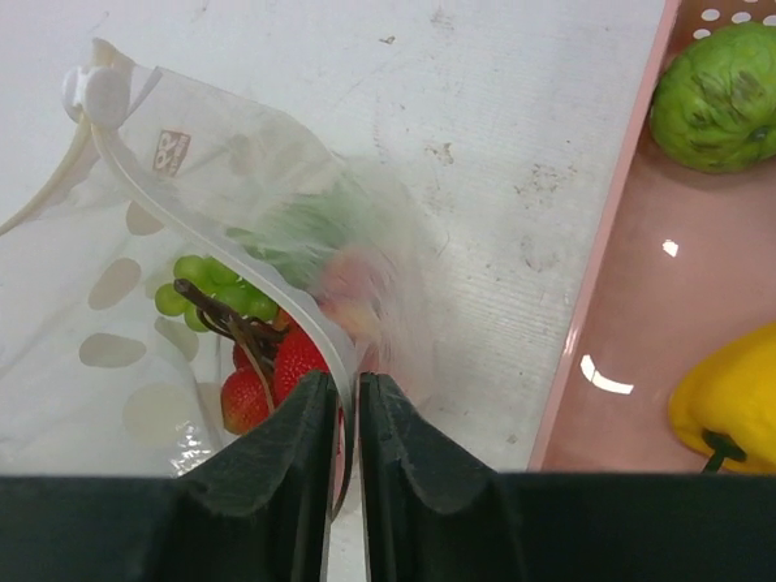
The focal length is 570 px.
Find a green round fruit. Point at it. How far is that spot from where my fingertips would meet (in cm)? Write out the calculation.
Where the fingertips would meet: at (346, 381), depth ≈ 14.9 cm
Green round fruit: at (736, 104), depth ≈ 26.0 cm
Forward = object depth - fingertip depth = 26.0 - 14.9 = 11.1 cm
Right of the fingertips ≈ 17.9 cm
Down from the fingertips ≈ -11.5 cm
Distance = √(forward² + right² + down²) = √(11.1² + 17.9² + (-11.5)²) = 24.0 cm
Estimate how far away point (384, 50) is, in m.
0.396
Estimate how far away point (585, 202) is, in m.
0.341
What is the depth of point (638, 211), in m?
0.329
